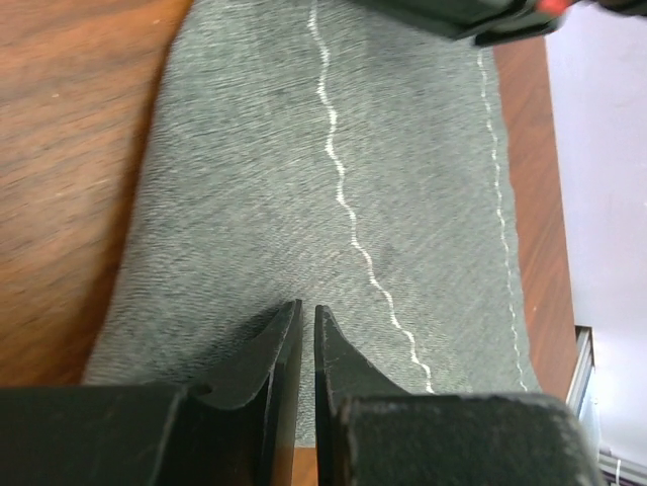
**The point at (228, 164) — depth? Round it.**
Its depth is about 13 cm.

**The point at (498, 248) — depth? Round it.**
Its depth is about 32 cm.

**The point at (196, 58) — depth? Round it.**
Its depth is about 12 cm.

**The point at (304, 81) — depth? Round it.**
Its depth is about 16 cm.

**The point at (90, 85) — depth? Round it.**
Its depth is about 11 cm.

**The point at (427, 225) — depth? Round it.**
Its depth is about 24 cm.

